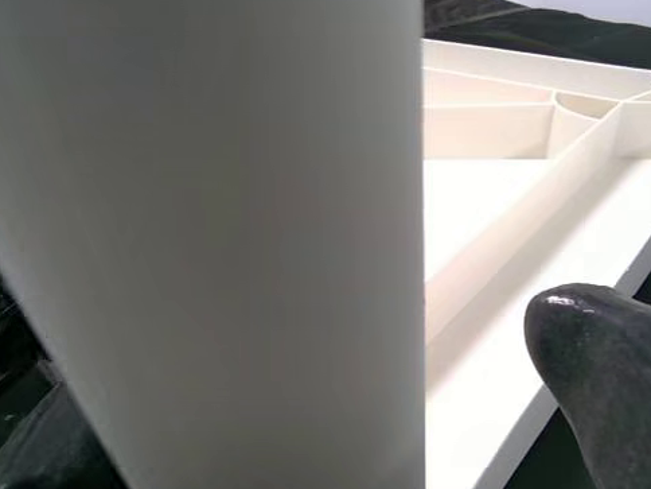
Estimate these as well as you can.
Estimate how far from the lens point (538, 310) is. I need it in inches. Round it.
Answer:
around 3 in
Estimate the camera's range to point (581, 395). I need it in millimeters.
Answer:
around 75 mm
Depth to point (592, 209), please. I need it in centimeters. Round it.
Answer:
around 25 cm
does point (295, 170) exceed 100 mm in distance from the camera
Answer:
nope
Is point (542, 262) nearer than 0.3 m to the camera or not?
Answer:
yep
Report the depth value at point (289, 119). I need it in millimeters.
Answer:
around 46 mm
